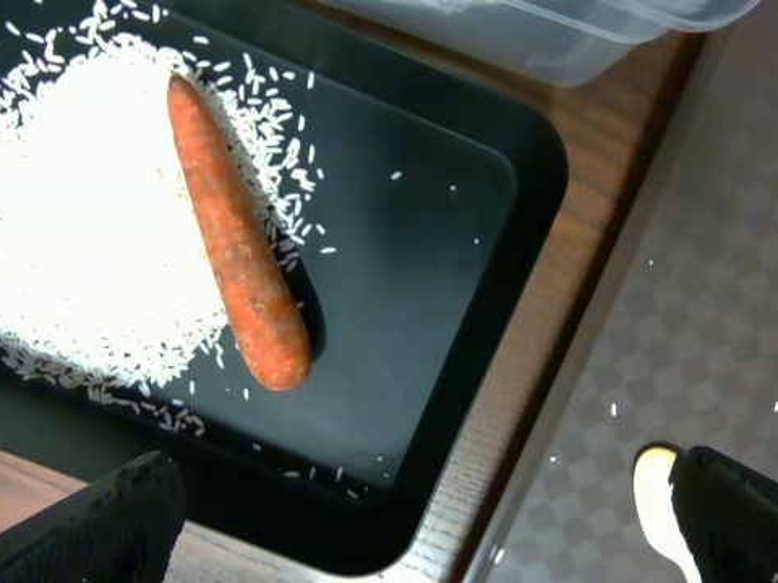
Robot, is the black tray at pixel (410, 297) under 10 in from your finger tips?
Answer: Yep
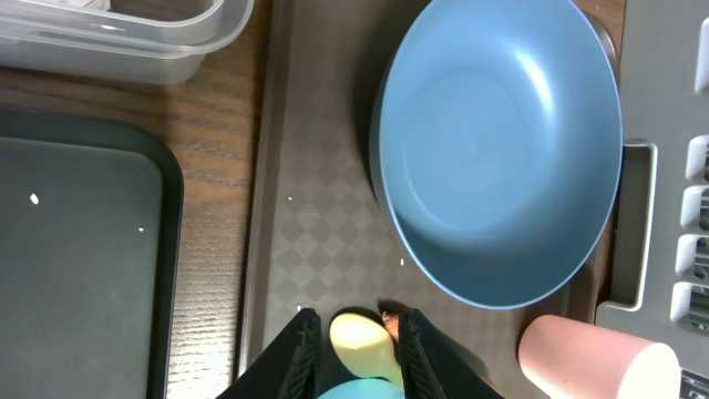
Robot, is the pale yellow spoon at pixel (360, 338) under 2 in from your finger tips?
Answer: Nope
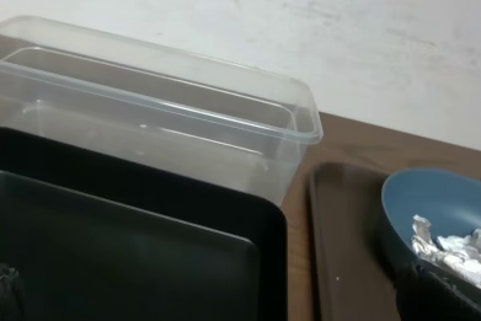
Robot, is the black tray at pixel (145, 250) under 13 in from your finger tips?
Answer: Yep
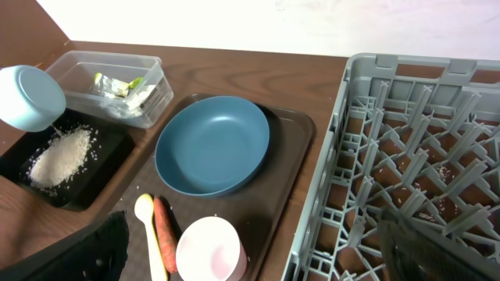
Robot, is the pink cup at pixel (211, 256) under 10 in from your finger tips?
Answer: Yep
